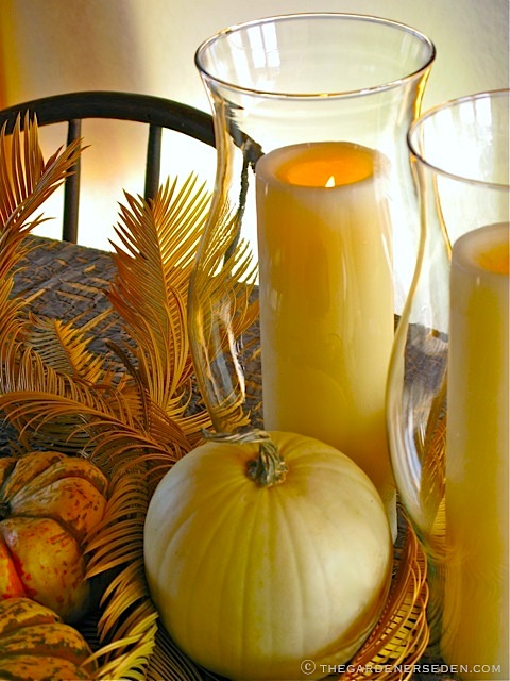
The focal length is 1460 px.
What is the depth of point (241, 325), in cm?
94.1
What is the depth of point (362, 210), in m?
0.85
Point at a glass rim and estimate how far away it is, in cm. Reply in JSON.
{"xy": [316, 16], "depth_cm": 92.8}
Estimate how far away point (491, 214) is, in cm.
73.9
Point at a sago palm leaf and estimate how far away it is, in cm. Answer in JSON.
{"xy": [159, 284], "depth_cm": 109.9}
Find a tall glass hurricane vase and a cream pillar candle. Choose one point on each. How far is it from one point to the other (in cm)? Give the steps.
Tall glass hurricane vase: pixel (308, 222), depth ≈ 85.0 cm
Cream pillar candle: pixel (326, 299), depth ≈ 86.7 cm
Offset across the image ≈ 4.6 cm
Depth offset = 86.7 - 85.0 = 1.7 cm
Total distance = sqrt(offset across the image^2 + depth offset^2) = sqrt(4.6^2 + 1.7^2) = 4.9 cm
